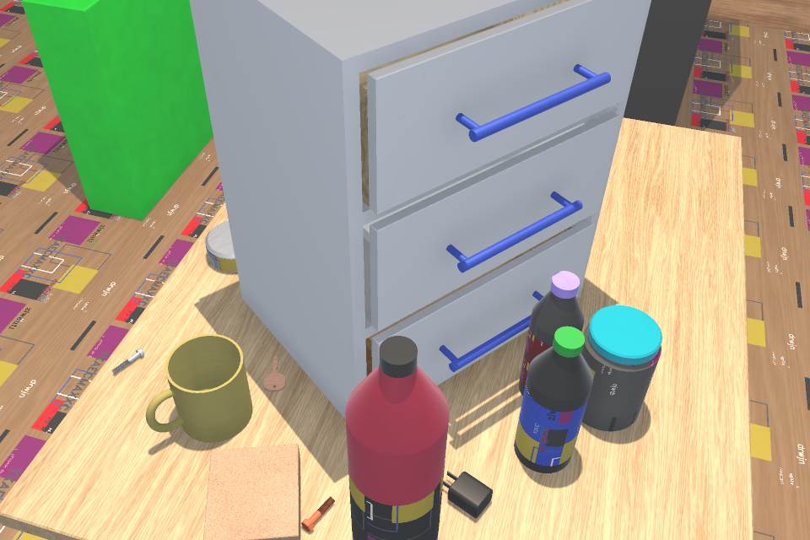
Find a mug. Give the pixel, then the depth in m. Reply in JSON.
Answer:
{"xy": [203, 373], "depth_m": 0.950}

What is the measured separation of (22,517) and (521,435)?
1.791 ft

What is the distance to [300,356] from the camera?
38.58 inches

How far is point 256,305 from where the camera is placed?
1045 mm

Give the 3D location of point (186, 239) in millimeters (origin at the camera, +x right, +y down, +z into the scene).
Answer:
(-595, -84, 2139)

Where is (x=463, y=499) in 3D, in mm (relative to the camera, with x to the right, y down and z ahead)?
(63, 245, 841)

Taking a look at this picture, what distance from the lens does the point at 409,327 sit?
845 mm

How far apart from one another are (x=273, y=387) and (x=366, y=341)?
17.7 centimetres

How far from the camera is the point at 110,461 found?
89.3cm

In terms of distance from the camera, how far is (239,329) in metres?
1.04

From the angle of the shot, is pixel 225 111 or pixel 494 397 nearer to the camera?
pixel 225 111

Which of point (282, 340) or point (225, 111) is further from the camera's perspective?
point (282, 340)

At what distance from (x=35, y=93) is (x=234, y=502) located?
2296 mm

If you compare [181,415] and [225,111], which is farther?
[181,415]

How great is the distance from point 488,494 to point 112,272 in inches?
58.34

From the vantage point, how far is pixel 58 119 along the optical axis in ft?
8.38

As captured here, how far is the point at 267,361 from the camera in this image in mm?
1004

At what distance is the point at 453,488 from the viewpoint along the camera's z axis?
0.85m
